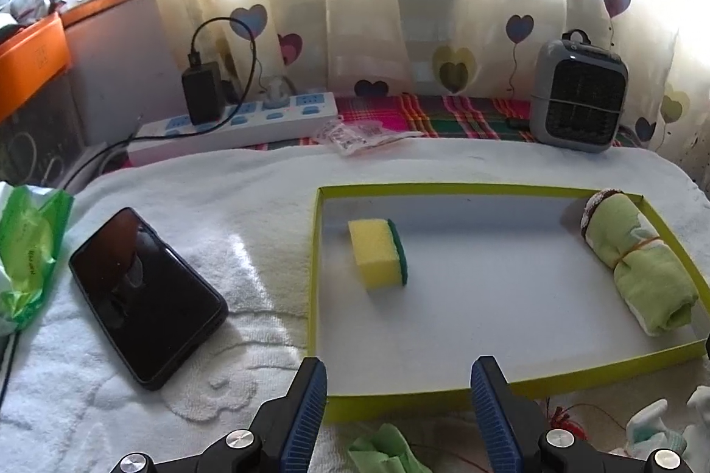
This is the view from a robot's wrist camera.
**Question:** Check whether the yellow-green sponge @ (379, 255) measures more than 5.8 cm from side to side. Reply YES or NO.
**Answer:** NO.

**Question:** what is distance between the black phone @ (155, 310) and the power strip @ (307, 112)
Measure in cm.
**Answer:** 27.3 cm.

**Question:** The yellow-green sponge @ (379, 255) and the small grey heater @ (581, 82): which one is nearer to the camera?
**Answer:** The yellow-green sponge.

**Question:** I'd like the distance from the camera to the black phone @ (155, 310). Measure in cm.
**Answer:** 19.9 cm.

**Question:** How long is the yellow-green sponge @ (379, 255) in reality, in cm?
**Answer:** 4.1 cm.

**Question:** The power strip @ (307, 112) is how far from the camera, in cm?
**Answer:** 37.9 cm.

